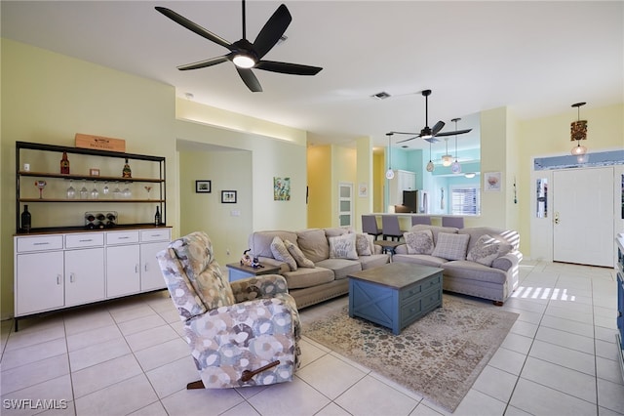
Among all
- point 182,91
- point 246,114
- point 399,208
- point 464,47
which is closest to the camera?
point 464,47

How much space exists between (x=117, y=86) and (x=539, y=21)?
5.16 m

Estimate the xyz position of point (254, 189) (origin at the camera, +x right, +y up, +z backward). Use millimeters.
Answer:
(-1194, 377, -5867)

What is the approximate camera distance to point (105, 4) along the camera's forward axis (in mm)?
2607

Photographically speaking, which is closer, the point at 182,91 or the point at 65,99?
the point at 65,99

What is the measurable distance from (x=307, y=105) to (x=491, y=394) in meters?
4.82

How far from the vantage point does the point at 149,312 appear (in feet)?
11.4

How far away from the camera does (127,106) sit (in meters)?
4.02

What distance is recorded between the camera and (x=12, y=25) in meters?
2.93

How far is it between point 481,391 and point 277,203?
4.97 m

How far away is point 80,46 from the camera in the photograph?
3.32m

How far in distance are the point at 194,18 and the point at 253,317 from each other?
293cm

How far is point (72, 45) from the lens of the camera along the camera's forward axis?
3.30 m

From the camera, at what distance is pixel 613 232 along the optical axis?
5387mm

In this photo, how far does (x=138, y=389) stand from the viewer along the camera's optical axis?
79.7 inches

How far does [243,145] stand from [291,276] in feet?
10.9

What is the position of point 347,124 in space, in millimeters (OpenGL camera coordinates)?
(825, 1933, -6500)

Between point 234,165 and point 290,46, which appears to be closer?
point 290,46

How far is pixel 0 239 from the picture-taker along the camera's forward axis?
3.16m

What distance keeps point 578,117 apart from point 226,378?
25.1ft

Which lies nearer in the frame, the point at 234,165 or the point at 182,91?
the point at 182,91

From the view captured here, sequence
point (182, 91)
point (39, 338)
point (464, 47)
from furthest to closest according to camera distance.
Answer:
point (182, 91) → point (464, 47) → point (39, 338)

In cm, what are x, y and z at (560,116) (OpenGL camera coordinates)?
(522, 192, -589)
